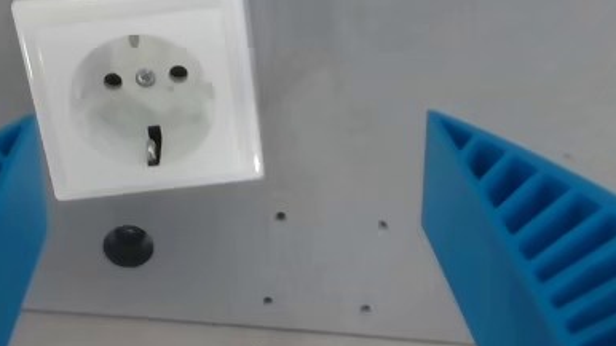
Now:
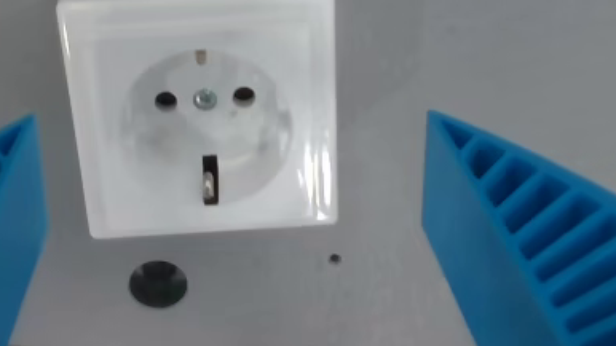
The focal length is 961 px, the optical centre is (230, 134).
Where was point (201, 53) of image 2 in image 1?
[134, 38]
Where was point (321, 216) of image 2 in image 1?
[252, 173]
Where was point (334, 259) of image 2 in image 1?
[280, 216]
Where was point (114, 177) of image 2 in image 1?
[70, 147]
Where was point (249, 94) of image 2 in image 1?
[183, 72]
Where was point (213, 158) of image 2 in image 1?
[156, 128]
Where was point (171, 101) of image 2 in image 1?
[117, 81]
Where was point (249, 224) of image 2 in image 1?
[188, 181]
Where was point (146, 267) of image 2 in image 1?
[117, 231]
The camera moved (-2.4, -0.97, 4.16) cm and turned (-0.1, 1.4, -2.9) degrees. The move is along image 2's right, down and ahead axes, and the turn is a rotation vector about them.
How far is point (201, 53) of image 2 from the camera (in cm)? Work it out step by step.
In image 1: (134, 38)
Lens distortion: small
Without the rotation = (134, 38) rotated by (0.1, -1.4, 2.9) degrees = (115, 31)
Shift in x = 115 - 201 = -86 px
Pixels from centre = 115 - 230 = -115 px
Depth = (focal length · move right - pixels from centre · move ahead) / shift = (961 · (-2.4) - (-115) · 4.16) / (-86) = (-2306.4 - (-478.4)) / (-86) = -1828 / (-86) = 21.3 cm
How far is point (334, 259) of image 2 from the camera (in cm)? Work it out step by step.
In image 1: (280, 216)
Lens distortion: small
Without the rotation = (280, 216) rotated by (0.1, -1.4, 2.9) degrees = (252, 216)
Shift in x = 252 - 334 = -82 px
Pixels from centre = 252 - 230 = 22 px
Depth = (focal length · move right - pixels from centre · move ahead) / shift = (961 · (-2.4) - 22 · 4.16) / (-82) = (-2306.4 - 91.52) / (-82) = -2397.92 / (-82) = 29.2 cm
